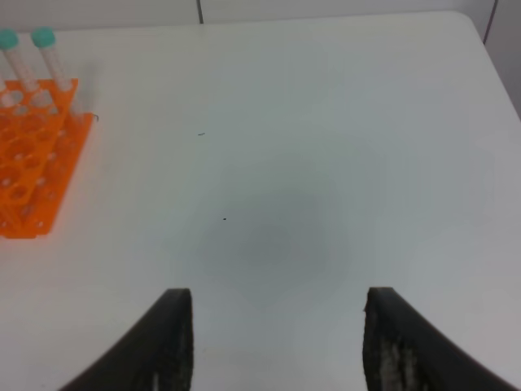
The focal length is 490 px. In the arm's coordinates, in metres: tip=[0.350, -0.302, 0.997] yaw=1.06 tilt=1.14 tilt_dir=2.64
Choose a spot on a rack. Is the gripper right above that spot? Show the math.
Rack: pixel (29, 162)
Going straight down, the gripper lands: below the image
Offset right in the image ~ -0.207 m
Offset up in the image ~ 0.276 m
Image right, in the arm's axes = (cos(yaw), sin(yaw)) = (cos(1.06), sin(1.06)) = (0.489, 0.872)
Image up, in the arm's axes = (-sin(yaw), cos(yaw)) = (-0.872, 0.489)
Move = offset right * image right + offset up * image up = -0.207 * (0.489, 0.872) + 0.276 * (-0.872, 0.489) = (-0.342, -0.046) m
Target = tip + move = (0.350, -0.302) + (-0.342, -0.046) = (0.008, -0.348) m
Distance to move = sqrt((-0.342)**2 + (-0.046)**2) = 0.345 m
Lined up (within 0.02 m)? 0.345 >= 0.02, so no
